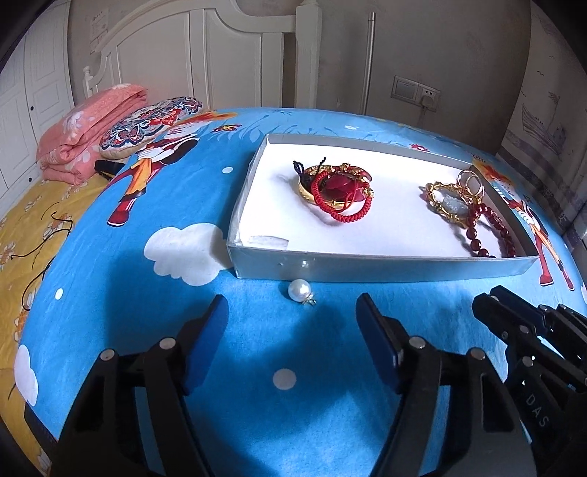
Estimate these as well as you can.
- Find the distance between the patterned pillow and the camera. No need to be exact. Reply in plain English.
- It's 470 millimetres away.
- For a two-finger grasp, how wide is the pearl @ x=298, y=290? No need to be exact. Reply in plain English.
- Something like 14 millimetres.
